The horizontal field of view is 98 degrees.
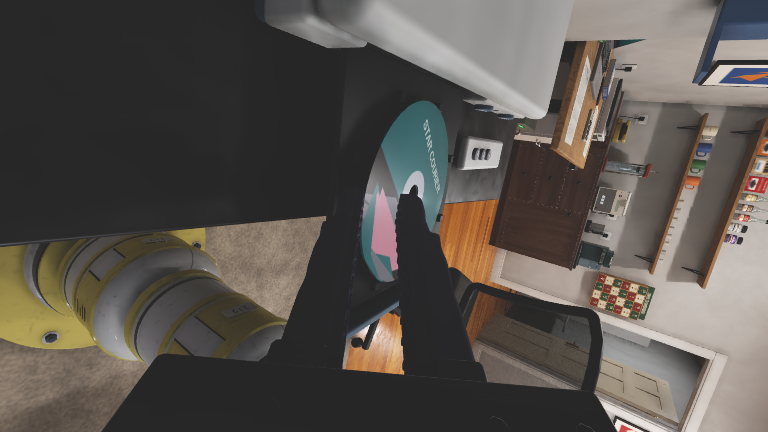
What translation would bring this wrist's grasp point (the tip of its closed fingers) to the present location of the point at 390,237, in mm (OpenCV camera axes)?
(6, 18, 40)

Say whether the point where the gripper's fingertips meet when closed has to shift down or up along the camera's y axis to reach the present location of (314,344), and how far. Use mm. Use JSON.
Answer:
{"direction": "down", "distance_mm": 33}

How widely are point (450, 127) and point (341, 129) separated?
0.406 feet

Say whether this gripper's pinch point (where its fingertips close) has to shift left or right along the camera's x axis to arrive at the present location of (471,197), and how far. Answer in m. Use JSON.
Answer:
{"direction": "right", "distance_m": 0.110}

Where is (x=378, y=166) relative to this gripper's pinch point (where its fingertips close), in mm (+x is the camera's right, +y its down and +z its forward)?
(-1, -21, 5)

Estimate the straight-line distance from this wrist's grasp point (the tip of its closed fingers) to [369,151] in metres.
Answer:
0.033

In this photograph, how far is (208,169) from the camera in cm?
13.7

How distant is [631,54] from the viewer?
6.839ft

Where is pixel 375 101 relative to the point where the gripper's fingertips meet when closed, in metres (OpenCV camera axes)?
(-0.003, -0.055, 0.007)

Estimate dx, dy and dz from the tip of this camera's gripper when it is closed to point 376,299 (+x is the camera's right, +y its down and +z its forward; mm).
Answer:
(-3, 61, 55)

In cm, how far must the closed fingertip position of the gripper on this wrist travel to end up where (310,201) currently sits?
4.5

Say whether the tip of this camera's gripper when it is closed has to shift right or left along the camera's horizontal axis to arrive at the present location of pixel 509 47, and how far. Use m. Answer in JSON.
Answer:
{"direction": "right", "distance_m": 0.080}

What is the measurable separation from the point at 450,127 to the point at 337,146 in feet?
0.413

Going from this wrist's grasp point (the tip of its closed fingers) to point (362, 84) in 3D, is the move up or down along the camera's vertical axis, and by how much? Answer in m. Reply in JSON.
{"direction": "up", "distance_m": 0.059}

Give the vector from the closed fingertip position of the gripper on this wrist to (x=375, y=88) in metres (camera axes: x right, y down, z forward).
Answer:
(-0.003, -0.061, 0.004)

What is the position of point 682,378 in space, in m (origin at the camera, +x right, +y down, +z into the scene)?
(4.054, 2.207, 4.526)

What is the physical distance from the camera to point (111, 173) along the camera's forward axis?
111 mm

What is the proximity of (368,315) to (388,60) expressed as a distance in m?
0.146

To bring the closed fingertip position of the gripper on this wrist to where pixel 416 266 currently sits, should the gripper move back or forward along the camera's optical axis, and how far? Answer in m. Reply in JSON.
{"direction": "back", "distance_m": 0.058}

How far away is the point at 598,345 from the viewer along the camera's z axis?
40.40 inches
